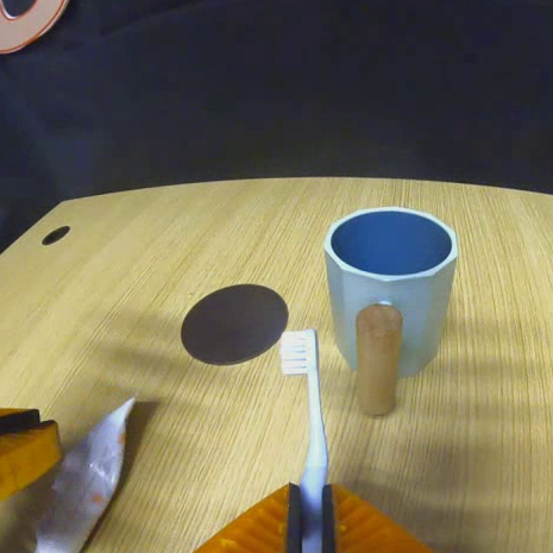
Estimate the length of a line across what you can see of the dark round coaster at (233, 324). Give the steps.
Actual size ≈ 10.4 cm
Edge pixels: (181, 342), (287, 307)
Size in pixels = √((287 - 181)² + (342 - 307)²) = 112 px
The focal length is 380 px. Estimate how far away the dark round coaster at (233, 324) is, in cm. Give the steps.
Depth = focal length · actual size / size in pixels = 380 · 10.4 / 112 = 35.3 cm
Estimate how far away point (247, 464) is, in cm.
24.6
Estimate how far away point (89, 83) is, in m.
0.388
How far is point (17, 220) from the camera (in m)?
0.682
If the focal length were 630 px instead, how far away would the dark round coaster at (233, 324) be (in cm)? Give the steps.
Depth = focal length · actual size / size in pixels = 630 · 10.4 / 112 = 58.5 cm
